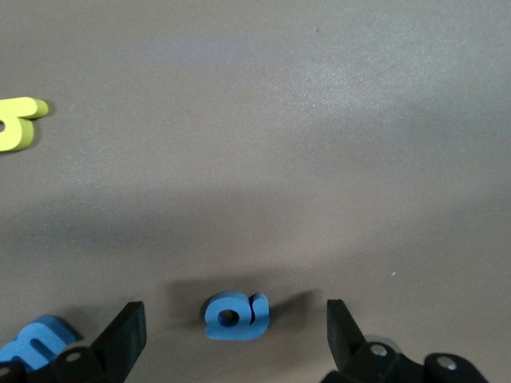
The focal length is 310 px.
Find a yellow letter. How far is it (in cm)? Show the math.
Position in the image: (17, 136)
Edges: (24, 97), (24, 148)
Size in pixels = 148 - 97 = 51 px
True size ~ 2.4 cm
Distance = focal length * true size / size in pixels = 310 * 2.4 / 51 = 14.6 cm
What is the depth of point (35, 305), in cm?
16.2
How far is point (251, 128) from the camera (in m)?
0.154
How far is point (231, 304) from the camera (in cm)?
15.7
